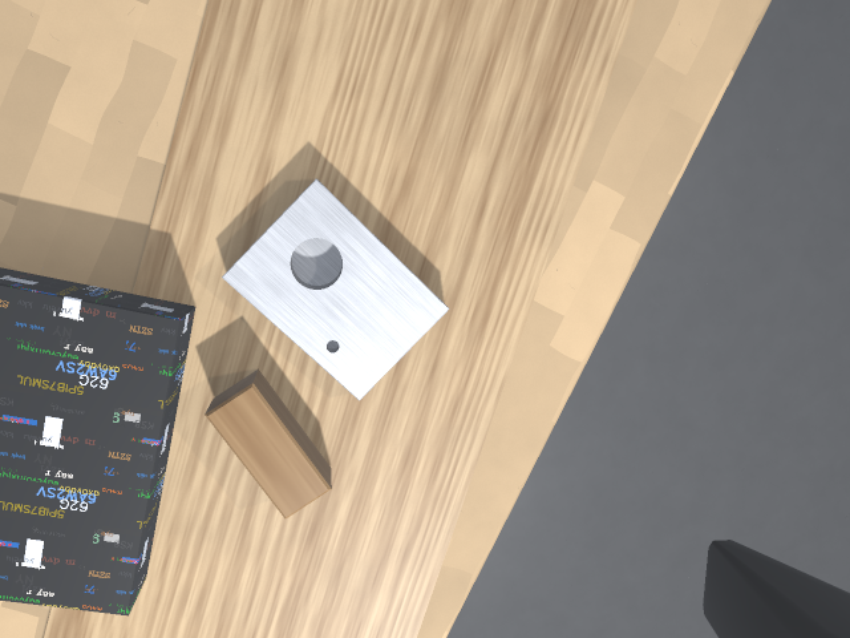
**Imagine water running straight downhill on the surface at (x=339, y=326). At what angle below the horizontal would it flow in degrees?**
0

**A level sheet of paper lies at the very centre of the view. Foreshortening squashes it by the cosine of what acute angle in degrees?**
13

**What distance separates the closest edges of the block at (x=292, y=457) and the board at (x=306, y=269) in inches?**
1.2

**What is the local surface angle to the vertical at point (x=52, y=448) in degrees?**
90

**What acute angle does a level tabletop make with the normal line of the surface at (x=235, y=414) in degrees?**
90

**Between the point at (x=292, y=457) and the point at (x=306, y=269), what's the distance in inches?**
4.2

